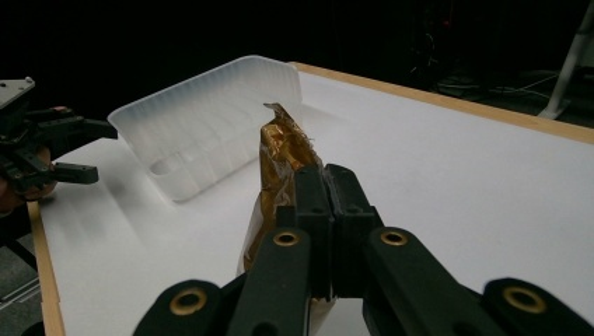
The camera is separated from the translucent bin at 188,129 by 47 centimeters.
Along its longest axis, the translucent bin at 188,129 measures 25 centimeters.
